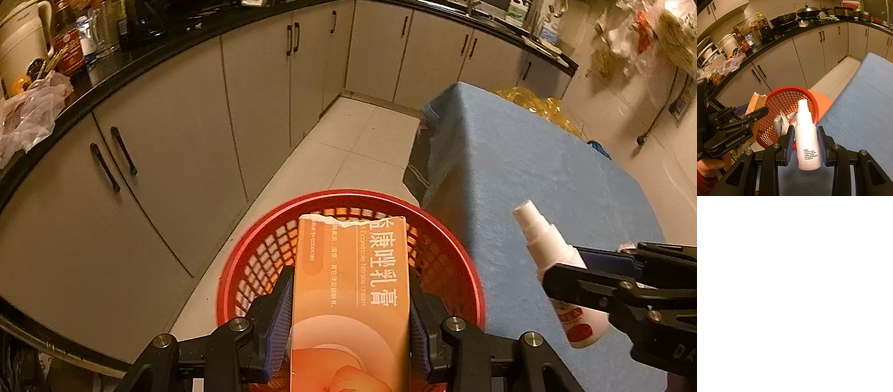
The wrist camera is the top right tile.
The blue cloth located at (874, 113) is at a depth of 20 cm.
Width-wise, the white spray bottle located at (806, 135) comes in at 3 cm.
